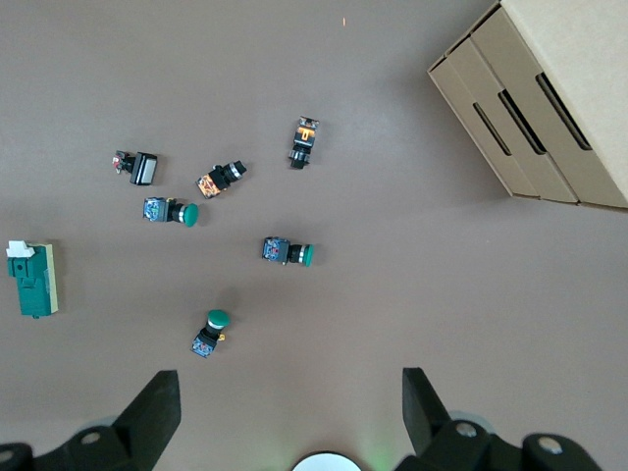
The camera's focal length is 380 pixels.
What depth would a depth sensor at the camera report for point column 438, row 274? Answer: 0.635 m.
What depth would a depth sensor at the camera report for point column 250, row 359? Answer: 0.668 m.
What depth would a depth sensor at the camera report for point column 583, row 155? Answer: 0.371 m.
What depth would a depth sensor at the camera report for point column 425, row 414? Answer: 0.115 m.
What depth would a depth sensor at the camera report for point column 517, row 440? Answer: 0.686 m.
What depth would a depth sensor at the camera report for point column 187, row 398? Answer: 0.684 m.
